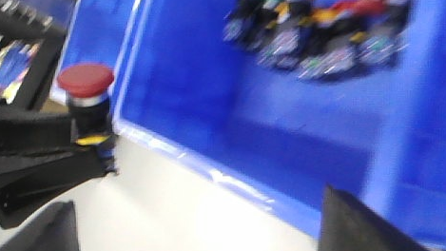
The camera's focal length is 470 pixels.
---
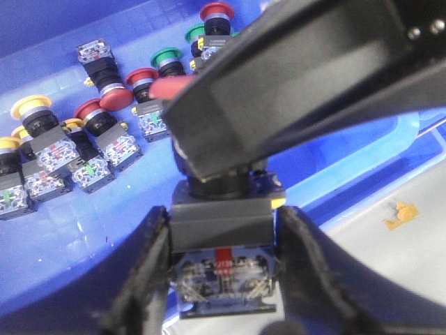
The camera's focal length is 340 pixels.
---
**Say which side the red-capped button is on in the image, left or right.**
Left.

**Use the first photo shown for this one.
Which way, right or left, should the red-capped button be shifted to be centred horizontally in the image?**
Right.

